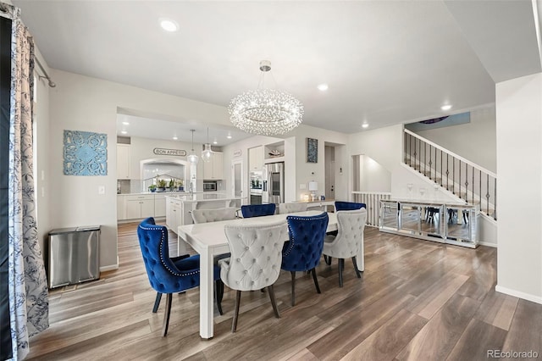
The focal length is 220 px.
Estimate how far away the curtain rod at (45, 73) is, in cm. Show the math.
Endpoints: (34, 56), (55, 87)
True size ≈ 42.9 cm
Apparent size = √((55 - 34)² + (87 - 56)²) = 37 px
Distance from the camera = focal length · true size / apparent size = 220 · 42.9 / 37 = 255.1 cm
